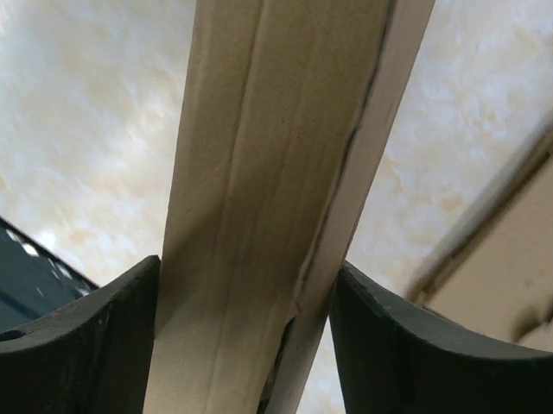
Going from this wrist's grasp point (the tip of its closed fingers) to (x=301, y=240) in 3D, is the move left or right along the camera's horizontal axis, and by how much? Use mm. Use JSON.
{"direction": "right", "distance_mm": 20}

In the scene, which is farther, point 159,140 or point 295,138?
point 159,140

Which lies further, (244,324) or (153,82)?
(153,82)

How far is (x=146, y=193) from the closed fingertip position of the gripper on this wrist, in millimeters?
181

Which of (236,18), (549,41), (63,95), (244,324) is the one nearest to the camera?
(236,18)

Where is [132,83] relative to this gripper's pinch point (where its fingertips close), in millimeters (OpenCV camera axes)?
(-92, -112, 117)

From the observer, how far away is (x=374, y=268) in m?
0.352

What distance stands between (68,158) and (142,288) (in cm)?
21.8

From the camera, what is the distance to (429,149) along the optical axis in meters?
0.312

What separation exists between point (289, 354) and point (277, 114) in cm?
7.9

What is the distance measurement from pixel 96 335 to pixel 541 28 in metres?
0.350

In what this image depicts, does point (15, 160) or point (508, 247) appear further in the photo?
point (508, 247)

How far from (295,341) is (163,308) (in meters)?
0.046

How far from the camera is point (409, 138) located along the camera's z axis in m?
0.306

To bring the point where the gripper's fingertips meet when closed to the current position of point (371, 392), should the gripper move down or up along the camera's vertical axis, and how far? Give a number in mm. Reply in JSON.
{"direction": "down", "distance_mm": 25}

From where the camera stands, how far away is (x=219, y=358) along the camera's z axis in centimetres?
12.6

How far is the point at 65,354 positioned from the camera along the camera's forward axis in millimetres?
65

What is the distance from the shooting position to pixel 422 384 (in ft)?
0.219

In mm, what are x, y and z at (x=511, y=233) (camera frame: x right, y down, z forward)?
(192, 22, 314)

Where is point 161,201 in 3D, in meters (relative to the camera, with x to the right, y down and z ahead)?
(-0.095, -0.005, 0.303)

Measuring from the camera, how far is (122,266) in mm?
324

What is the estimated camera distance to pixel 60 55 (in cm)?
25.3

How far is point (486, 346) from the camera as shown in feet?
0.220

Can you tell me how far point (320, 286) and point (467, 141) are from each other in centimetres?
25.0

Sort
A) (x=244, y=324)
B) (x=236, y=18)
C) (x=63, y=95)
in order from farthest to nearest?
1. (x=63, y=95)
2. (x=244, y=324)
3. (x=236, y=18)

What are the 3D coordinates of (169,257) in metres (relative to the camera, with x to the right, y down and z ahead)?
(-0.035, 0.016, 0.120)
